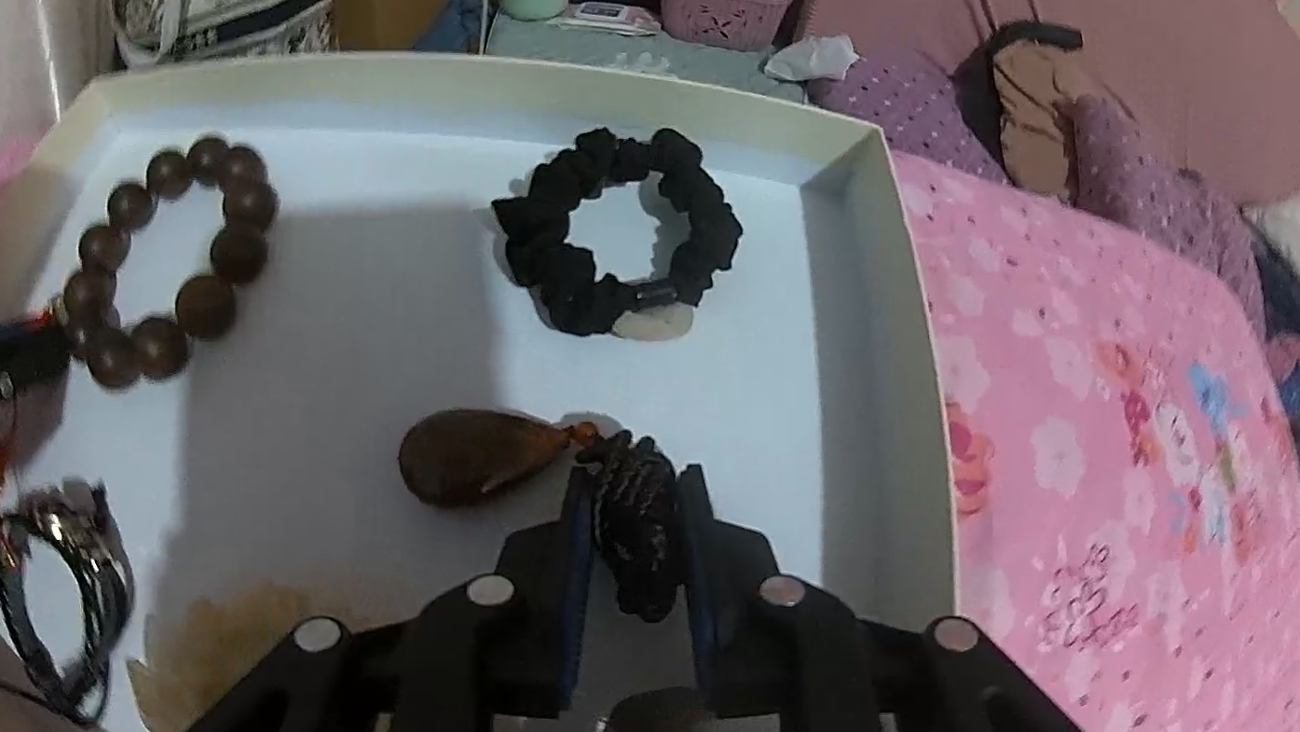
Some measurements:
Operator: To push the brown teardrop pendant closer to the black scrunchie, which way in the camera image should the gripper shove it, right or left?
Robot: Right
Operator: If a sheet slid horizontally across the camera's lens and covered the black scrunchie before the brown teardrop pendant, which side did it come in from, right or left?
Robot: Right
Operator: If you crop this photo from the top edge downward, is the black scrunchie the last of the two to be cut away, compared with the brown teardrop pendant?
Robot: No
